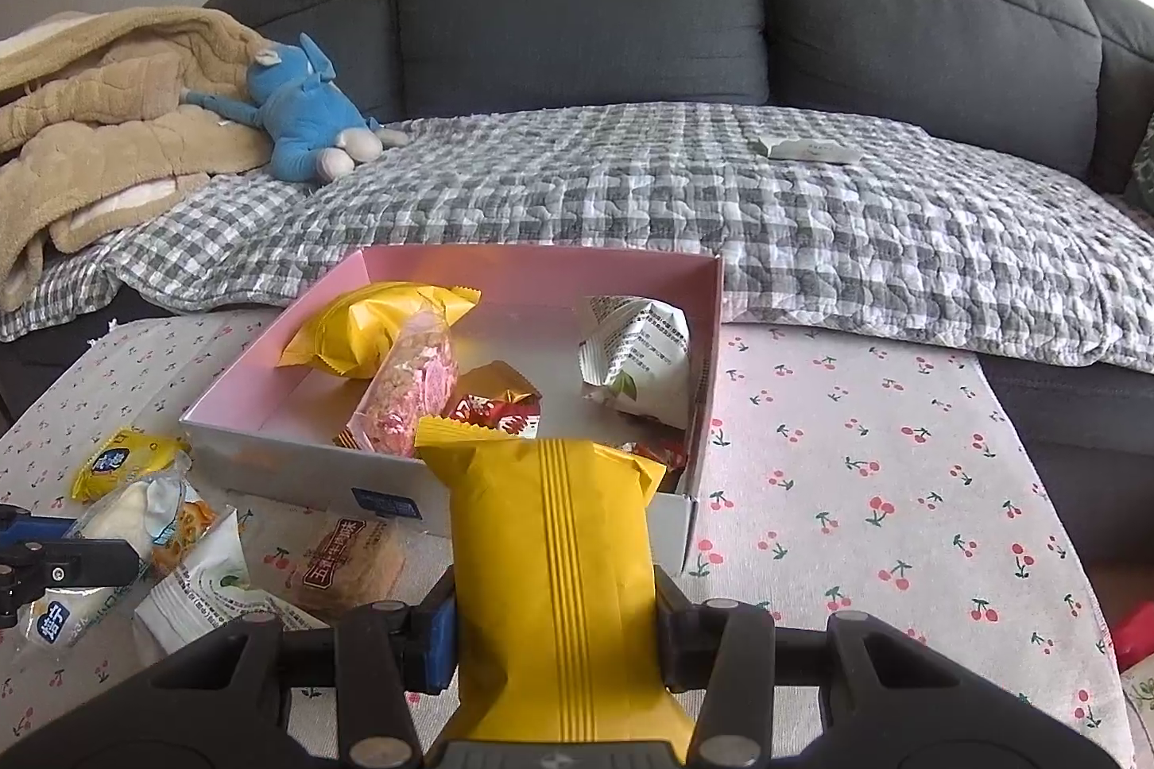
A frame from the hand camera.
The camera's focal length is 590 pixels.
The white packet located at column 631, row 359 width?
5 centimetres

